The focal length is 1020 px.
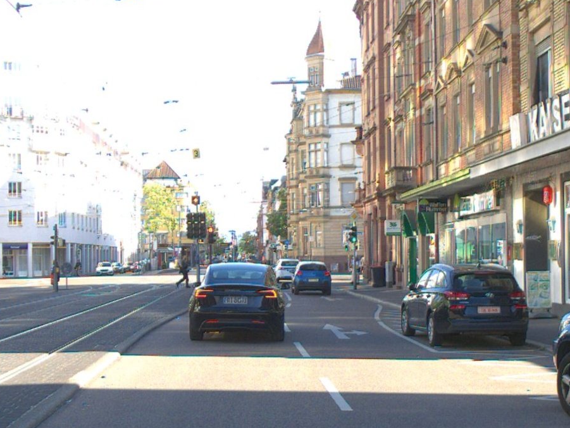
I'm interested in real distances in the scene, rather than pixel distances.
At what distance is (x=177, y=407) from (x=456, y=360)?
6628mm

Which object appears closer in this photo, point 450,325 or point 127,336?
point 450,325

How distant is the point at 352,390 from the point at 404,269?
3702 centimetres

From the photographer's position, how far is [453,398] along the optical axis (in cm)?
1175

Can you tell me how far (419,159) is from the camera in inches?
1770

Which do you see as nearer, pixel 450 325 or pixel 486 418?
pixel 486 418

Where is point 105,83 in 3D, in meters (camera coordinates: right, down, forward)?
(-7.19, -4.97, 41.38)

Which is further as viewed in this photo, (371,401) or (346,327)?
(346,327)

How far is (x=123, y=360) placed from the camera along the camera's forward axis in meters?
15.7

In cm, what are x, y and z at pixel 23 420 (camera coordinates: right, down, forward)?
(-242, 182, 944)

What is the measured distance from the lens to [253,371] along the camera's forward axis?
14.4 metres

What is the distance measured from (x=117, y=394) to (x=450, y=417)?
13.0 ft

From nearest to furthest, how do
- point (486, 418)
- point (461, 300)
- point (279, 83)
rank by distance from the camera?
point (486, 418)
point (461, 300)
point (279, 83)

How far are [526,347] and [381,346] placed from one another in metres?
2.63

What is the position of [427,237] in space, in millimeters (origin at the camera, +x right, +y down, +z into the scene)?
(6131, 972, 43948)

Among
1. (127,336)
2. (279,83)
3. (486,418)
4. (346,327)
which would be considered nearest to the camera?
(486,418)

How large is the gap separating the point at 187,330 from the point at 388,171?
109 feet

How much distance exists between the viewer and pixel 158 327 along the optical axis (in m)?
23.4

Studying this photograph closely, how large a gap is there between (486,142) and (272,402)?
22.2 metres

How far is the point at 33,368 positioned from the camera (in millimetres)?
14436

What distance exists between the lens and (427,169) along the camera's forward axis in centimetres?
4345

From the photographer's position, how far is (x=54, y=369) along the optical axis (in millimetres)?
13911

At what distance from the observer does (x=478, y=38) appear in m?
33.4
